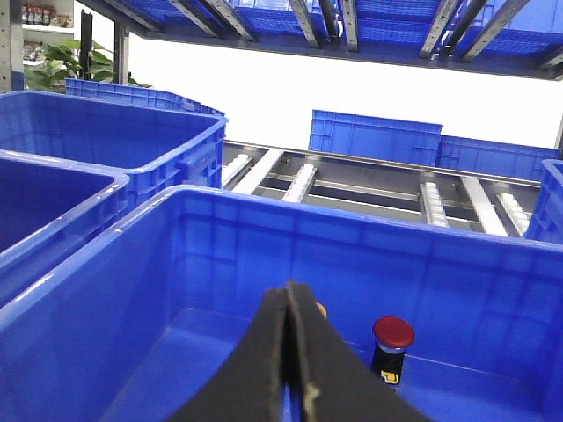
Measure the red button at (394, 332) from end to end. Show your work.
True size ≈ 3.8 cm
Endpoints: (373, 332), (413, 332)
Apparent size = 413 − 373 = 40 px
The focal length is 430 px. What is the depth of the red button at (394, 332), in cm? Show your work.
Depth = focal length × true size ÷ apparent size = 430 × 3.8 ÷ 40 = 40.9 cm
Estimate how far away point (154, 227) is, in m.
0.433
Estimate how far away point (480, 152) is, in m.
1.729
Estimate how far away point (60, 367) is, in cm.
32.1
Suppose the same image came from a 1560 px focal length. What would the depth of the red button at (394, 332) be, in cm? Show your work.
Depth = focal length × true size ÷ apparent size = 1560 × 3.8 ÷ 40 = 148.2 cm
